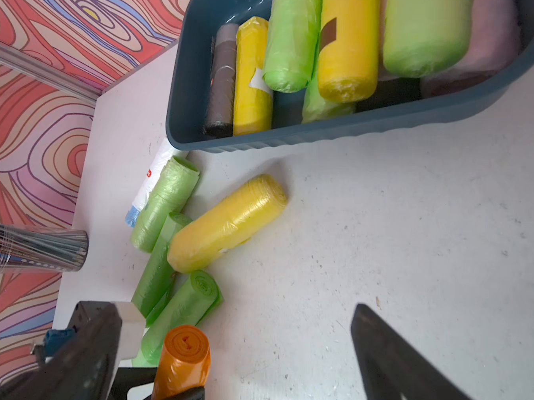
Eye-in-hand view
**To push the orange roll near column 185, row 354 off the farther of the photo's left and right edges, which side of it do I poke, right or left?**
left

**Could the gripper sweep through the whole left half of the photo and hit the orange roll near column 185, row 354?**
yes

